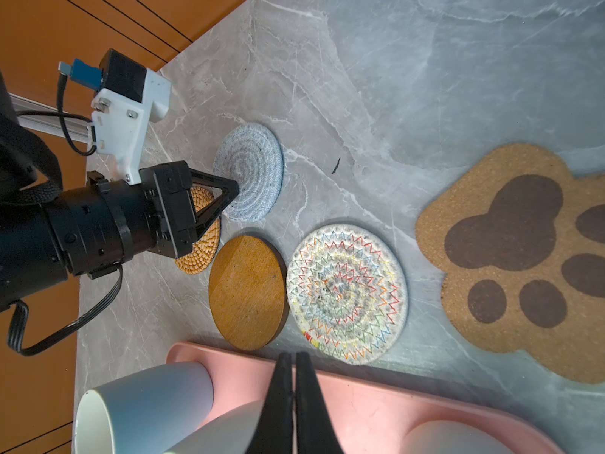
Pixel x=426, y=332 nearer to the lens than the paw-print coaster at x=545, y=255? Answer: Nope
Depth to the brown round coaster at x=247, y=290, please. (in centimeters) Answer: 26.3 centimeters
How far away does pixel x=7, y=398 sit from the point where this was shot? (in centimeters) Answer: 48.5 centimeters
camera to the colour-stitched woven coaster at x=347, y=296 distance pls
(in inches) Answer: 8.3 inches
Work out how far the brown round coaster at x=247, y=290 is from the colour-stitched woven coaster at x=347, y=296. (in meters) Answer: 0.108 meters
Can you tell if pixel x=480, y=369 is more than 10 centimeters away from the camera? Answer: Yep
